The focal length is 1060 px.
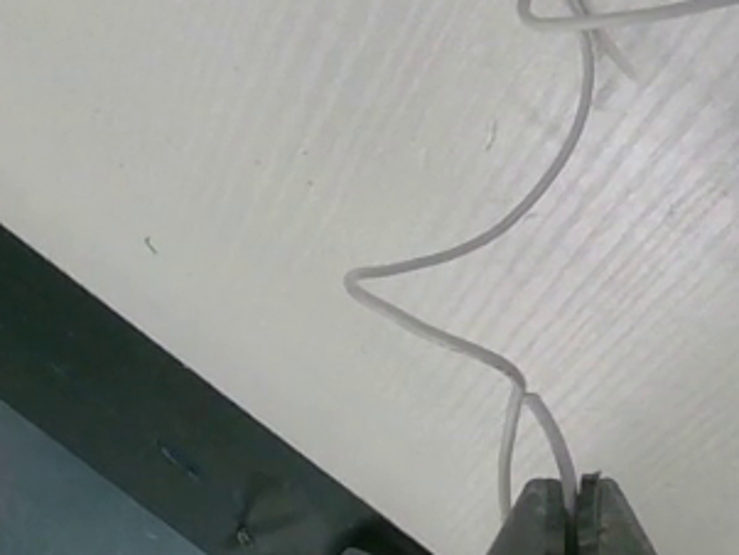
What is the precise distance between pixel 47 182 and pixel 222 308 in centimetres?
6.1

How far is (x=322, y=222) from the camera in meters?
0.266

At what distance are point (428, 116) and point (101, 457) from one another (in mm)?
282

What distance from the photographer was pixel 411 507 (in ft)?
1.094

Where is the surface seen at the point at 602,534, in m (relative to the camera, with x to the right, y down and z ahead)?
(0.025, 0.028, 0.111)

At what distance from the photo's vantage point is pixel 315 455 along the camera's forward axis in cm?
34.7

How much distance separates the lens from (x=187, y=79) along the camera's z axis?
0.856 ft

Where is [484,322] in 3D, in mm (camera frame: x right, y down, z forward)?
(28, 11, 254)

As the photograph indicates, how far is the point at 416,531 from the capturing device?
1.121 feet

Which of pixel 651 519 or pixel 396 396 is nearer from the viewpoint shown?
pixel 651 519

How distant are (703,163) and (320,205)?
10.3 centimetres

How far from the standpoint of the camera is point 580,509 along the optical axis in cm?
12.3

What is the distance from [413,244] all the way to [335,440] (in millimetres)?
103

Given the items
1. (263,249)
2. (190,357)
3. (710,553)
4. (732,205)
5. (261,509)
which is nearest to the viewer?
(732,205)

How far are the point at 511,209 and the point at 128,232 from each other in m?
0.136

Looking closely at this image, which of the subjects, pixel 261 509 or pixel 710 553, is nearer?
pixel 710 553

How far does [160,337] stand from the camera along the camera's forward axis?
354mm

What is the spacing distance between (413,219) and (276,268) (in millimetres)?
57

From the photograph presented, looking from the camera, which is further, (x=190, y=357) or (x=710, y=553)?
(x=190, y=357)

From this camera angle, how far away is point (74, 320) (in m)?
0.382

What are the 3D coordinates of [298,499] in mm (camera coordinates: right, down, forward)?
(-24, 78, 379)

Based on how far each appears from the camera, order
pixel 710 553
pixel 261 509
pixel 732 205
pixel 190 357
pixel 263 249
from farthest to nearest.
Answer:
pixel 261 509 > pixel 190 357 > pixel 263 249 > pixel 710 553 > pixel 732 205

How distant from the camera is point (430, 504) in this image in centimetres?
32.5
